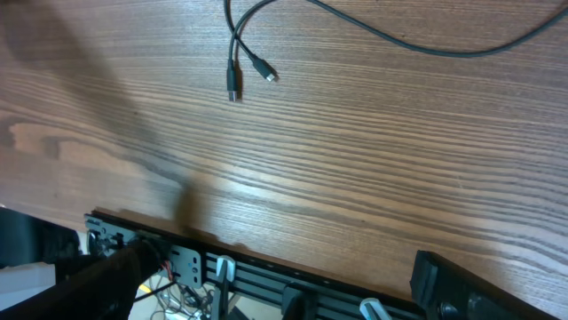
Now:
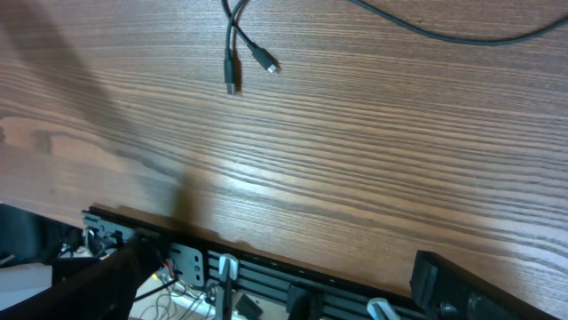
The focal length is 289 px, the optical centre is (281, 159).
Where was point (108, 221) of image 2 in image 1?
[110, 224]
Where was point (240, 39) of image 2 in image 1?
[241, 51]
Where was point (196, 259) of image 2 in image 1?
[194, 260]
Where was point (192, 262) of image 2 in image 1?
[190, 264]
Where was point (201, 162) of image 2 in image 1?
[203, 166]
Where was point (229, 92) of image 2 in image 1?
[231, 100]
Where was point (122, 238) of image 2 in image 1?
[123, 240]
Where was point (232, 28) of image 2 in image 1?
[235, 40]
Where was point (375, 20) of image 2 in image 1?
[364, 35]
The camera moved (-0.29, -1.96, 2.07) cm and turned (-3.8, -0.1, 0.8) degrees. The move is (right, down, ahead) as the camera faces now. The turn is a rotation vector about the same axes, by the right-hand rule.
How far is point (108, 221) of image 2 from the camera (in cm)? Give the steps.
Same point in image 1: (110, 224)
Lens distortion: small
Without the rotation = (110, 224) rotated by (3.8, 0.1, -0.8) degrees = (114, 206)
Shift in y = 206 − 221 = -15 px
Pixels from centre = 206 − 159 = 47 px
Depth = (focal length × move down − pixels from centre × move ahead) ÷ shift = (289 × (-1.96) − 47 × 2.07) ÷ (-15) = (-566.44 − 97.29) ÷ (-15) = -663.73 ÷ (-15) = 44.2 cm
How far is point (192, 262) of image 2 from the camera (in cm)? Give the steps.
Same point in image 1: (190, 264)
Lens distortion: small
Without the rotation = (190, 264) rotated by (3.8, 0.1, -0.8) degrees = (194, 244)
Shift in y = 244 − 262 = -18 px
Pixels from centre = 244 − 159 = 85 px
Depth = (focal length × move down − pixels from centre × move ahead) ÷ shift = (289 × (-1.96) − 85 × 2.07) ÷ (-18) = (-566.44 − 175.95) ÷ (-18) = -742.39 ÷ (-18) = 41.2 cm
